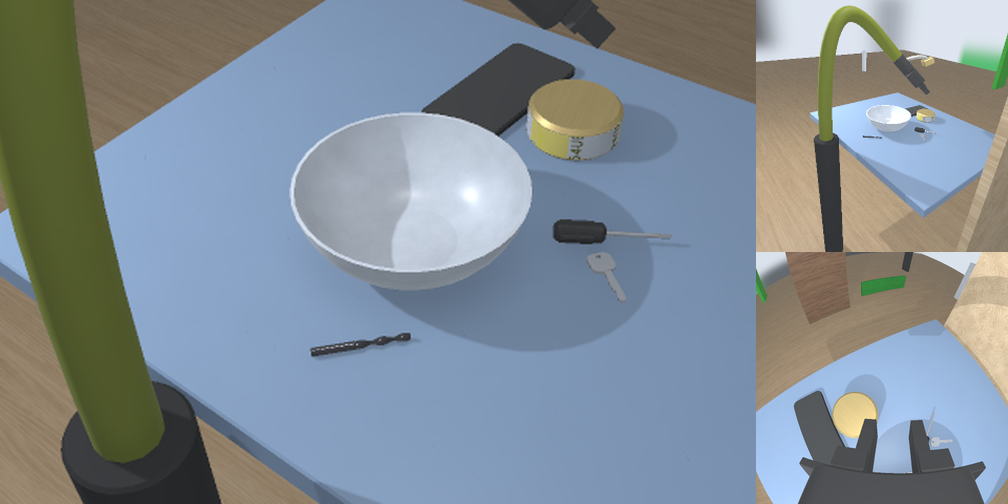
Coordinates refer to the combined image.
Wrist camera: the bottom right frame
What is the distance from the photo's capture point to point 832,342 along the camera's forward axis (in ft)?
3.669

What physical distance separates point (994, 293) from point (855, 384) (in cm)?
47.9

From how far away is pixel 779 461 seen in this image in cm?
19.2

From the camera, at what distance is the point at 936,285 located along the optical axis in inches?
72.06

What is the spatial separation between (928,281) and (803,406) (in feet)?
8.847

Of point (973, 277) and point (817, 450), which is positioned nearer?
point (817, 450)

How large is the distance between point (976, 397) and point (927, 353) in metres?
0.180

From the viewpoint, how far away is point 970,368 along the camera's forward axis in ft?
1.025

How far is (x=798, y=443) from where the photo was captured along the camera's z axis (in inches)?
8.56

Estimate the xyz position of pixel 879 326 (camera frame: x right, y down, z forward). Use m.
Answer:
(-0.036, -0.504, 1.220)

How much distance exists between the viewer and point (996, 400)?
0.893ft

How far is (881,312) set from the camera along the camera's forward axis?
4.352ft

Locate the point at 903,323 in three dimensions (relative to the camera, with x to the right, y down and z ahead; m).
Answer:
(0.212, -0.573, 1.263)

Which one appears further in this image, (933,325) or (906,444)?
(933,325)

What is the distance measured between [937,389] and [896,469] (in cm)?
19.7

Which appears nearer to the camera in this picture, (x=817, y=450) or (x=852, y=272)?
(x=817, y=450)

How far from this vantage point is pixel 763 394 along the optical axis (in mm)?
872
